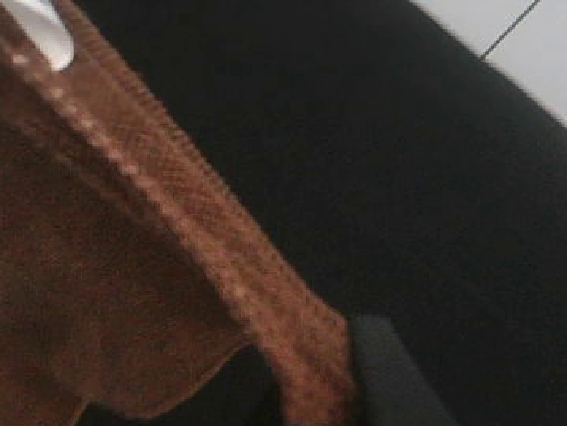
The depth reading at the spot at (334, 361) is 10.2 cm.
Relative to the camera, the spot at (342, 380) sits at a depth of 9.8 cm.
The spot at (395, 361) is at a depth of 10.1 cm.
